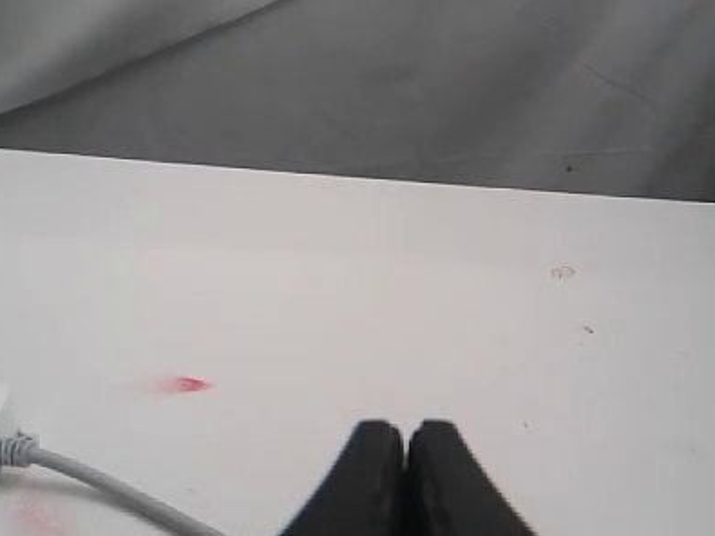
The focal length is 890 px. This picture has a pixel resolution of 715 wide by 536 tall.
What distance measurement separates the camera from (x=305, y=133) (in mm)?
1009

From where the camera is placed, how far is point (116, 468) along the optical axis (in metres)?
0.416

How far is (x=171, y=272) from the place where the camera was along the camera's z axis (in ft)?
1.897

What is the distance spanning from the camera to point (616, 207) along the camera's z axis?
680 mm

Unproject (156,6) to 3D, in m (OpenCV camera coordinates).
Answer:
(-0.206, -0.269, 0.936)

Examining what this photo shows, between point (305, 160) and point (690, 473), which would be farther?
point (305, 160)

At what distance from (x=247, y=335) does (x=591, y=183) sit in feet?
2.120

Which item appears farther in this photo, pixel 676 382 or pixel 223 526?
pixel 676 382

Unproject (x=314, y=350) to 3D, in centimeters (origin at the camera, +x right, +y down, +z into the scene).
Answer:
(-2.4, 4.6, 50.3)

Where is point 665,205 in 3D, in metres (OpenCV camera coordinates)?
(0.238, -0.048, 0.685)

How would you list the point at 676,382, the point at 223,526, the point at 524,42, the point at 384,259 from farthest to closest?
the point at 524,42 > the point at 384,259 > the point at 676,382 > the point at 223,526

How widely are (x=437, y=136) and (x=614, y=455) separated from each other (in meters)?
0.635

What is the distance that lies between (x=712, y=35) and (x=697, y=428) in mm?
647

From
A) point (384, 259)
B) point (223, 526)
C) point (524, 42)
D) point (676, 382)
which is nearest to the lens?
point (223, 526)

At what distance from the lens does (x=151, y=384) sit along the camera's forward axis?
47.2cm

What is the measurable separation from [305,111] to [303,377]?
1.861ft

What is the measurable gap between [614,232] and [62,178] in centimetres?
42.1

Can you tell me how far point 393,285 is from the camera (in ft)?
1.869

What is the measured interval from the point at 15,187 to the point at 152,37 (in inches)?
12.88

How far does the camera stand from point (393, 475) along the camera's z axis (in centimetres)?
9.9

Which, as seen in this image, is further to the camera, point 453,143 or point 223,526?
point 453,143

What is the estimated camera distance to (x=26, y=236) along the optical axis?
0.618m

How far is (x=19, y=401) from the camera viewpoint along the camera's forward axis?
45.9 centimetres
